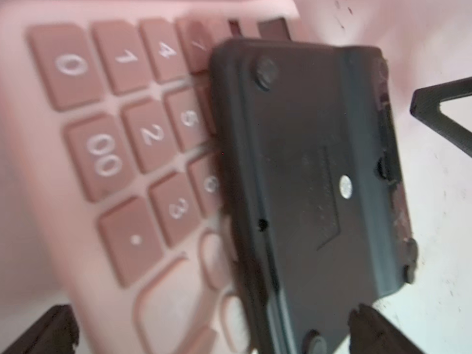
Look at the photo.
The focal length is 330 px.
| lateral and vertical gripper move to the pink plastic calculator at (105, 157) | left by 2.7 centimeters, then up by 4.6 centimeters |
| jaw tips to the pink plastic calculator at (105, 157) forward along the approach axis | 1.1 centimeters |
